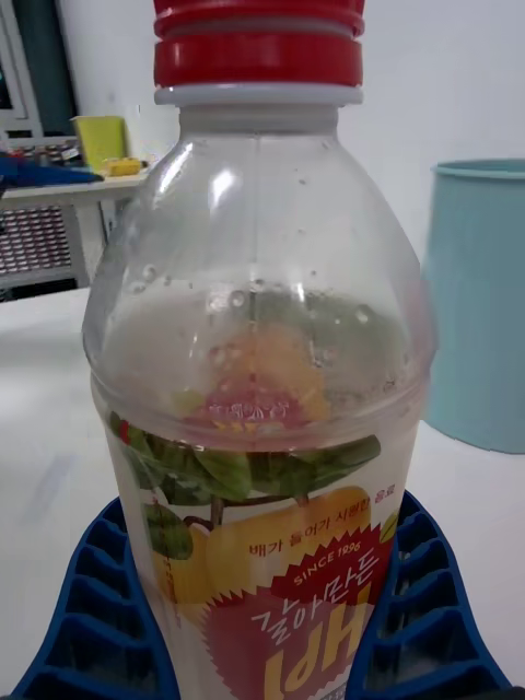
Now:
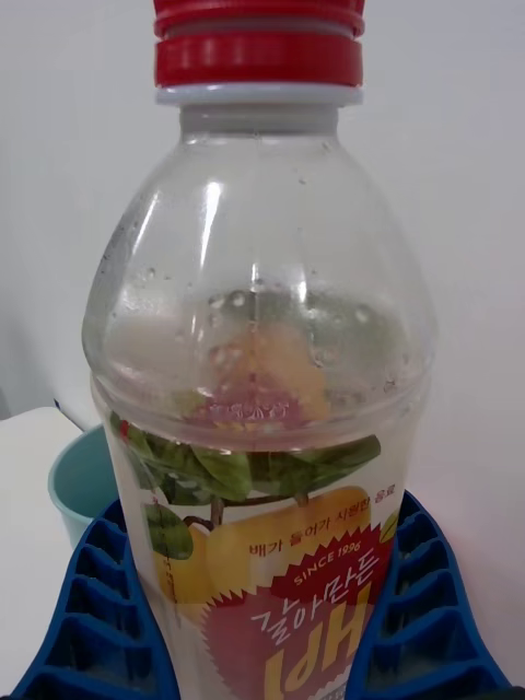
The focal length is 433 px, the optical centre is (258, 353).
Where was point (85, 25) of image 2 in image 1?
out of view
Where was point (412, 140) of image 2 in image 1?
out of view
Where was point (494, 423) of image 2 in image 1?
out of view
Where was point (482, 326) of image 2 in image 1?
out of view
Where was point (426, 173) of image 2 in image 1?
out of view
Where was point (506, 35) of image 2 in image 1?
out of view
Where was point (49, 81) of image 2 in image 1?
out of view
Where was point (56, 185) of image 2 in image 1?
out of view
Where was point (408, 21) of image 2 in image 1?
out of view
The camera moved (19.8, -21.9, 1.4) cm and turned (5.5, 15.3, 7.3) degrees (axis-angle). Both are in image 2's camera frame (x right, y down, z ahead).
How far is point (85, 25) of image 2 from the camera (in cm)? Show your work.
Same point in image 1: out of view, so can't triangulate
Estimated depth ≈ 42.1 cm
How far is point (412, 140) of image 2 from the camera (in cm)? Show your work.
Same point in image 1: out of view, so can't triangulate
Estimated depth ≈ 23.2 cm
